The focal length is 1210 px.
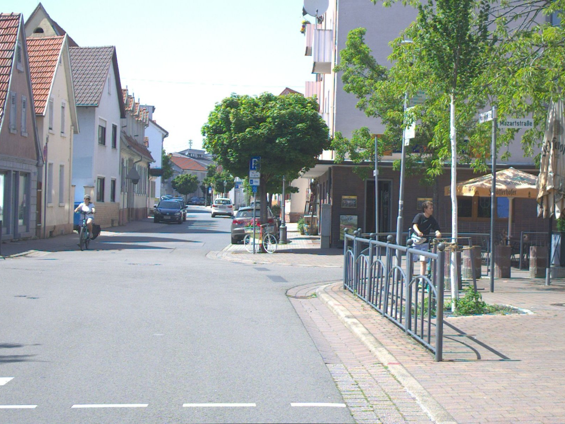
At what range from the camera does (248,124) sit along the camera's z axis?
37236 mm

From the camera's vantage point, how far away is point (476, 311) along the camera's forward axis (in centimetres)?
1491

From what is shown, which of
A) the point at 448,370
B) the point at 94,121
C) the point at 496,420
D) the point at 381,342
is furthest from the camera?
the point at 94,121

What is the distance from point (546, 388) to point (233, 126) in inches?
1172

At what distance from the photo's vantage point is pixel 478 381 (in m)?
9.77

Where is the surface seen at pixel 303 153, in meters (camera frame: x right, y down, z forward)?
(0.66, -1.79, 37.21)

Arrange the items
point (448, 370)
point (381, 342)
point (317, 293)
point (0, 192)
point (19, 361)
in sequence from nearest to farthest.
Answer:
1. point (448, 370)
2. point (19, 361)
3. point (381, 342)
4. point (317, 293)
5. point (0, 192)

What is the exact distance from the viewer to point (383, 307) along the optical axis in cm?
1654

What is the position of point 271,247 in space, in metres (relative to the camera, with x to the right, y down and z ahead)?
(-0.35, 1.13, 38.80)

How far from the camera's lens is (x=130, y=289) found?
67.1 ft

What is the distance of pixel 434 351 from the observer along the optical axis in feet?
38.0

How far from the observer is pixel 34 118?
41.5 metres

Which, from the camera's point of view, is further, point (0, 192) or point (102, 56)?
point (102, 56)

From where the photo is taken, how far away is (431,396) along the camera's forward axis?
29.7 feet

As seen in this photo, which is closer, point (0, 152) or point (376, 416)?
point (376, 416)

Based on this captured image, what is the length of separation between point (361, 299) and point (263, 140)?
19.3 m

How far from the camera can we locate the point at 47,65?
46675 mm

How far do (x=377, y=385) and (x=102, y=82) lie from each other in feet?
165

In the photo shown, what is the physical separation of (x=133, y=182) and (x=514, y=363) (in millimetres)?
57270

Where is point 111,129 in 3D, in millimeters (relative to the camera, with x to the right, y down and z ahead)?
(-8255, -3933, 58238)

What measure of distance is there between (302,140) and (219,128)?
9.95 ft

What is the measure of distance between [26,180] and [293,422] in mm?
34516

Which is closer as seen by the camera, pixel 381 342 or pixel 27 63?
pixel 381 342
